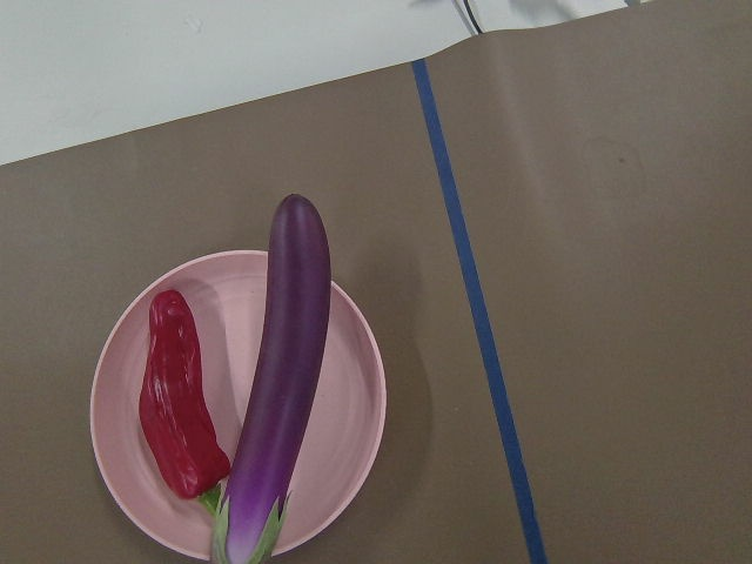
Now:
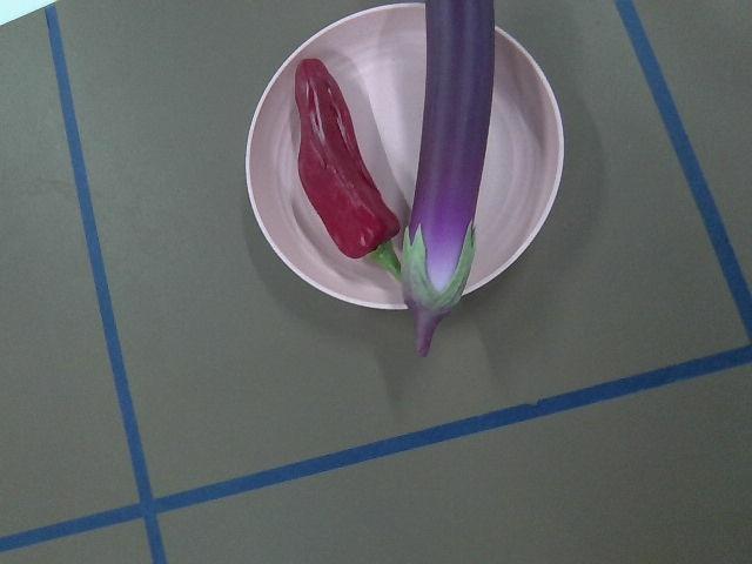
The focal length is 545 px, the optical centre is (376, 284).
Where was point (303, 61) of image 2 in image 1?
[160, 294]
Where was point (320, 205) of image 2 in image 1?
[153, 444]
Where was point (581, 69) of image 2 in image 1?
[422, 326]
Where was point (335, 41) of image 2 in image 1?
[196, 273]
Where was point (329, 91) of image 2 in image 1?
[180, 330]
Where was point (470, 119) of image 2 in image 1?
[290, 396]
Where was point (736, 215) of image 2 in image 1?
[544, 492]
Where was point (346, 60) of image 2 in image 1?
[207, 288]
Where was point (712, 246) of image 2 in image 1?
[520, 520]
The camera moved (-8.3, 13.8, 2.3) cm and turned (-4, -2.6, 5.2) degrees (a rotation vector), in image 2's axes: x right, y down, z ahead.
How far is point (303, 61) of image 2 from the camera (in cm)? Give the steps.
Match in image 1: (160, 294)
Lens distortion: small
With the camera's turn undone = (160, 294) rotated by (4, 2.6, -5.2) degrees = (188, 274)
Parallax in y = 274 - 61 = 213 px
Pixels from centre = 274 - 284 = -10 px
Depth = (focal length × move down - pixels from centre × move ahead) / parallax = (545 × 13.8 - (-10) × 2.3) / 213 = (7521 - (-23)) / 213 = 7544 / 213 = 35.4 cm
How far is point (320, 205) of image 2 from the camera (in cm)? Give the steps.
Match in image 1: (153, 444)
Lens distortion: small
With the camera's turn undone = (153, 444) rotated by (4, 2.6, -5.2) degrees = (198, 419)
Parallax in y = 419 - 205 = 214 px
Pixels from centre = 419 - 284 = 135 px
Depth = (focal length × move down - pixels from centre × move ahead) / parallax = (545 × 13.8 - 135 × 2.3) / 214 = (7521 - 310.5) / 214 = 7210.5 / 214 = 33.7 cm
